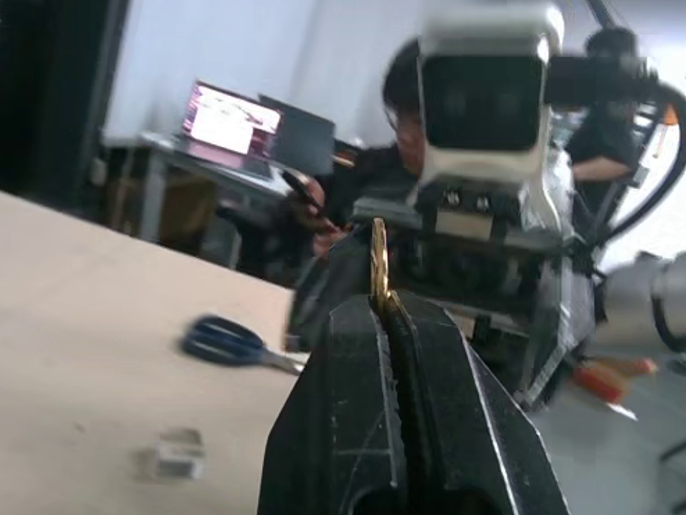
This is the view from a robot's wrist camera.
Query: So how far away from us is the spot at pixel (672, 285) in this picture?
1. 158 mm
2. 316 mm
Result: 2. 316 mm
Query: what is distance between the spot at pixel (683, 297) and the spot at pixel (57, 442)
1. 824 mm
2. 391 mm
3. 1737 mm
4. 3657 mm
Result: 2. 391 mm
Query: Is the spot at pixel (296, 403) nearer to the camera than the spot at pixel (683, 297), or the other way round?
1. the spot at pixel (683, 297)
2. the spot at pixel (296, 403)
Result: 2. the spot at pixel (296, 403)
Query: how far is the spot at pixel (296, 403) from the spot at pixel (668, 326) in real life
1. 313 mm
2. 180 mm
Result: 1. 313 mm
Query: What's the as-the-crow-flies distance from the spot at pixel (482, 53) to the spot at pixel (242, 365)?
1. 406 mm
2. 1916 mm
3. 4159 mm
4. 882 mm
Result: 1. 406 mm
